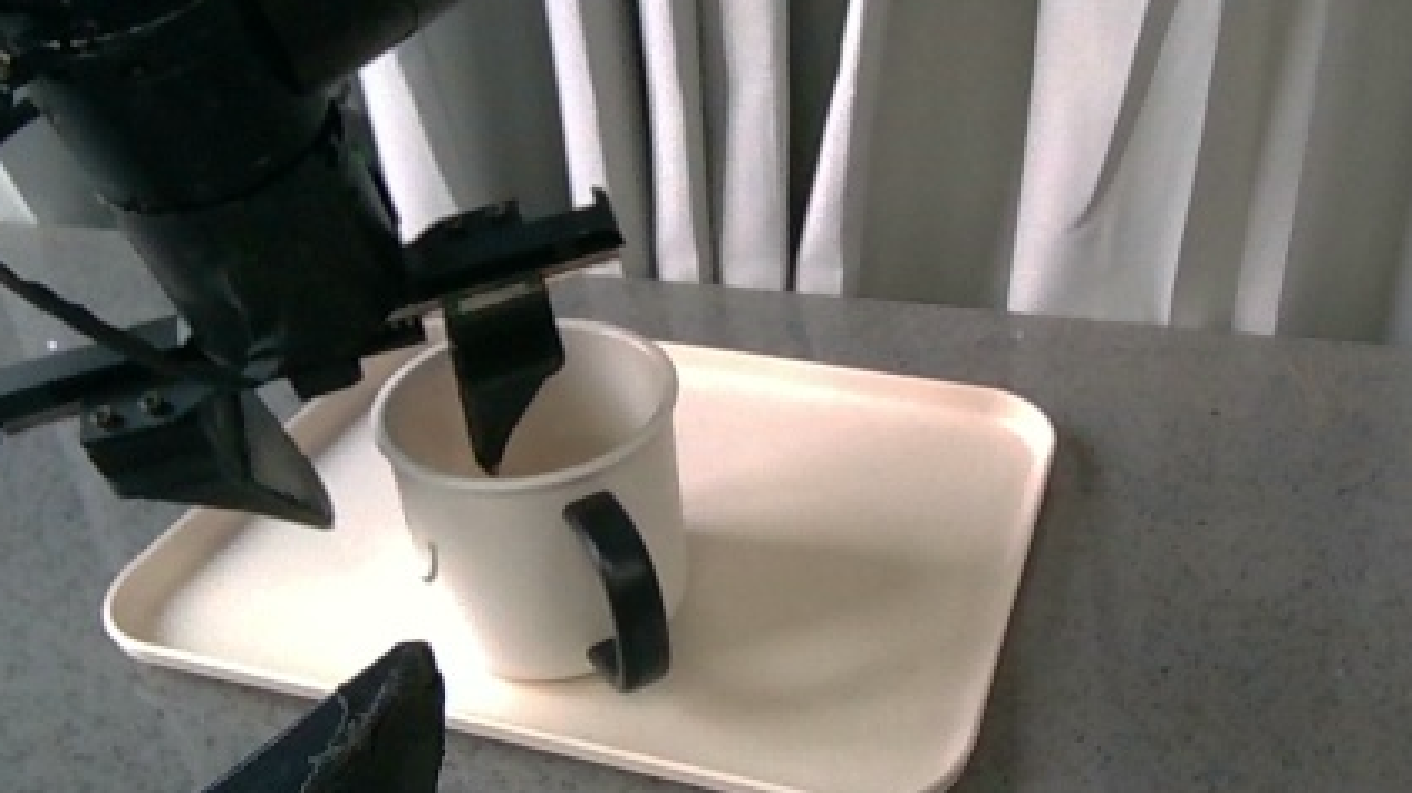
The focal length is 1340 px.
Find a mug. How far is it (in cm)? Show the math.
Pixel: (557, 550)
Opposite edges: (402, 513), (680, 501)
Apparent size = √((680 − 402)² + (513 − 501)²) = 278 px
Real size ≈ 8.3 cm
Distance from the camera = focal length × real size / apparent size = 1340 × 8.3 / 278 = 40.0 cm
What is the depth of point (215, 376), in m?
0.324
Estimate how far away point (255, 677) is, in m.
0.427
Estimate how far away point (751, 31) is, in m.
0.585
